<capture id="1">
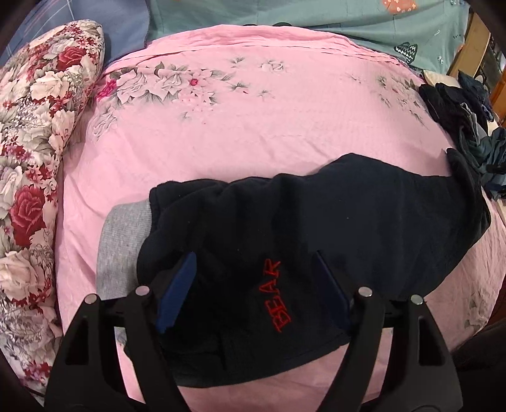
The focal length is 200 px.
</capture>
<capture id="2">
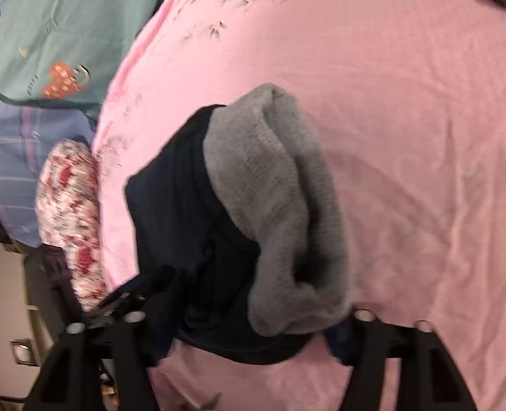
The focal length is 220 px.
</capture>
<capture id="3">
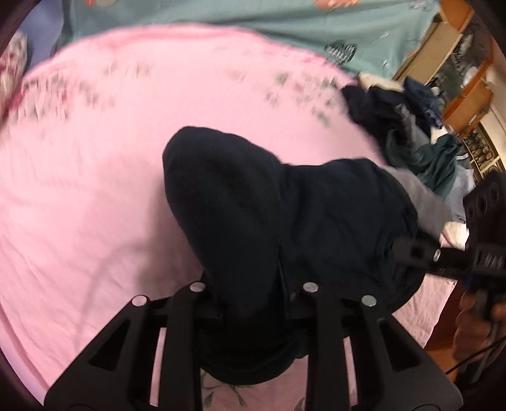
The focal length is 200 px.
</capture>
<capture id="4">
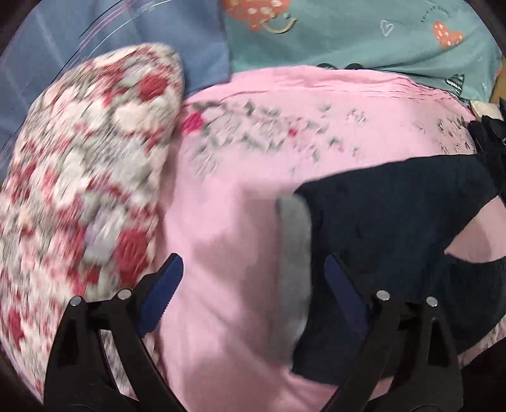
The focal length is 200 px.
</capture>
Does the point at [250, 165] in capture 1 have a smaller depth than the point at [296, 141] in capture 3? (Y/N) Y
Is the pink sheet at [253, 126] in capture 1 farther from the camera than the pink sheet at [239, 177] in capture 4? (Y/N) N
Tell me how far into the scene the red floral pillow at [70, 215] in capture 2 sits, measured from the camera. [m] approximately 0.492 metres
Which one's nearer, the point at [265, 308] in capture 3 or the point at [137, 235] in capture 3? the point at [265, 308] in capture 3
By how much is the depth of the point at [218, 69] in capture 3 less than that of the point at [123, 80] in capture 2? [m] 0.118 metres
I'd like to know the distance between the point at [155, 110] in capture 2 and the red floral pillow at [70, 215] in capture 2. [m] approximately 0.460 metres
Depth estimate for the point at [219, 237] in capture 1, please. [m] approximately 0.138 metres
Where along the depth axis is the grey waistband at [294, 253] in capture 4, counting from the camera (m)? approximately 0.200 metres
